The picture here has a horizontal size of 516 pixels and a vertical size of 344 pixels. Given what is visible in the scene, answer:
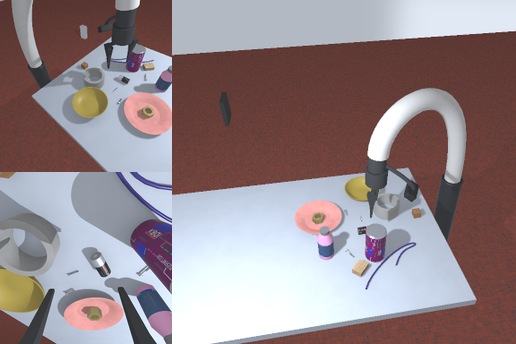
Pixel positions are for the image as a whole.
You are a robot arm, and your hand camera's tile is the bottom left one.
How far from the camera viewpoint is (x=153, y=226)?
6.31 inches

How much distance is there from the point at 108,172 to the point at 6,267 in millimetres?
219

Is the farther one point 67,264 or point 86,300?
point 86,300

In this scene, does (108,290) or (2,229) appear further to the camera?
(108,290)

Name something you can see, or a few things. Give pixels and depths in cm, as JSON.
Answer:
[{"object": "battery", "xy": [100, 264], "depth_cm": 20.8}, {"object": "bottle", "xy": [156, 311], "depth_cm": 22.1}, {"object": "can", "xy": [155, 248], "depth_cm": 13.5}, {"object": "bowl", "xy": [19, 292], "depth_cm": 28.0}, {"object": "bolt", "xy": [72, 273], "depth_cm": 24.8}]

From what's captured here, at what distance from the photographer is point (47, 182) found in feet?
0.515

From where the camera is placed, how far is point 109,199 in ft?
0.558

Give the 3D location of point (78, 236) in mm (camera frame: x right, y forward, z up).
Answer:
(-14, 203, 41)

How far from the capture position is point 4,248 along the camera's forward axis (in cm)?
18.0

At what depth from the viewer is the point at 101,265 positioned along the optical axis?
0.688 feet

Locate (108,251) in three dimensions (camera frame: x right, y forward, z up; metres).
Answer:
(0.047, 0.223, 0.013)

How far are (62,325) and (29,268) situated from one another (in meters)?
0.298

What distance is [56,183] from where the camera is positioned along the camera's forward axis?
0.518ft

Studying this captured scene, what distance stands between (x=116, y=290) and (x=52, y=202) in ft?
0.832

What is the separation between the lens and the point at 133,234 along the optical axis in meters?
0.190

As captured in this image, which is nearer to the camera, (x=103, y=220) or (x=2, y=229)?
(x=2, y=229)

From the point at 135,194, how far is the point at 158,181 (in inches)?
1.43

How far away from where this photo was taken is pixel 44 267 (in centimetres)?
18.2
